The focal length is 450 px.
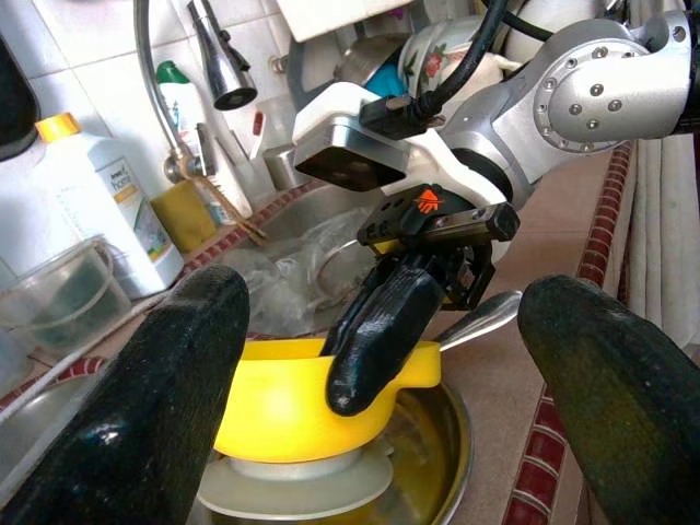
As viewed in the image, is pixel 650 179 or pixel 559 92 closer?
pixel 559 92

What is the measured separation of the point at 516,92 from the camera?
0.236 m

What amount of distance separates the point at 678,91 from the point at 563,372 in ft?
0.624

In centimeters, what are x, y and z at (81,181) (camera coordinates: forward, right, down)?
(49.0, -30.5, -9.0)

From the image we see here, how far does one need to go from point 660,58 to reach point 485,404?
19.4cm

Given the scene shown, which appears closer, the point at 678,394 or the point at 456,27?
the point at 678,394

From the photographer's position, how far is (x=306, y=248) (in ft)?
2.390

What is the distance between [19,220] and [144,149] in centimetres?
19.0

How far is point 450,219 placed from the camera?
0.193 metres

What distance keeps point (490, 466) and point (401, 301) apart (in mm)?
102

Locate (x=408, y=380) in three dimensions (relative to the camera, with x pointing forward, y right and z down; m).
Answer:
(0.204, 0.026, 0.055)

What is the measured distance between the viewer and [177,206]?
64.1 cm

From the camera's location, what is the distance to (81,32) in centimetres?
57.3

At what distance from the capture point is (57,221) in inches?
21.44

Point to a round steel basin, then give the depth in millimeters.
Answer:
(436, 439), 233 millimeters

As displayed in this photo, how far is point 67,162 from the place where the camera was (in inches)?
18.94

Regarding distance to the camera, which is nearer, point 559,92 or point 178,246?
point 559,92

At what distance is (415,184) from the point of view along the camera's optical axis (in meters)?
0.218
